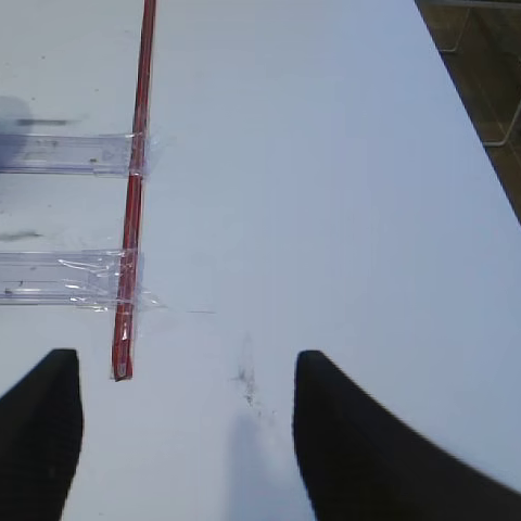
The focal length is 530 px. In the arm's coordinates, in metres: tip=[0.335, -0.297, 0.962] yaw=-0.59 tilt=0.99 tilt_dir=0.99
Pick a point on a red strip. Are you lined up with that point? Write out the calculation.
Red strip: pixel (134, 195)
Spot straight below the gripper: (189, 506)
Error right in the picture ≈ -0.036 m
Error up in the picture ≈ 0.187 m
Picture right, in the arm's axes = (cos(yaw), sin(yaw)) = (cos(-0.59), sin(-0.59)) = (0.831, -0.556)
Picture up, in the arm's axes = (-sin(yaw), cos(yaw)) = (0.556, 0.831)
Move = error right × picture right + error up × picture up = -0.036 × (0.831, -0.556) + 0.187 × (0.556, 0.831) = (0.074, 0.175) m
New position = tip + move = (0.335, -0.297) + (0.074, 0.175) = (0.409, -0.122) m
Distance to move = √(0.074² + 0.175²) = 0.190 m
Lined up (within 0.02 m)? 0.190 ≥ 0.02, so no
